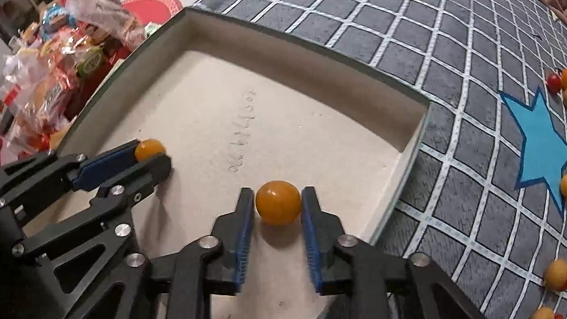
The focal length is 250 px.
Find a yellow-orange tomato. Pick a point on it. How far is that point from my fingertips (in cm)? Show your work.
Where the fingertips would meet: at (278, 201), depth ≈ 12.9 cm
Yellow-orange tomato: at (278, 200), depth ≈ 10.8 cm
Ahead = object depth − fingertip depth = 10.8 − 12.9 = -2.1 cm
Right of the fingertips ≈ 0.0 cm
Down from the fingertips ≈ -0.7 cm
Total distance = √(ahead² + right² + down²) = √((-2.1)² + 0.0² + (-0.7)²) = 2.2 cm
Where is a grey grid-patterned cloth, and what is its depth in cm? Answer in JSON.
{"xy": [472, 37], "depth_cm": 17.5}
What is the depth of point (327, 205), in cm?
12.9
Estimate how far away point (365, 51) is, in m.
0.18
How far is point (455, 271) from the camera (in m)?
0.10
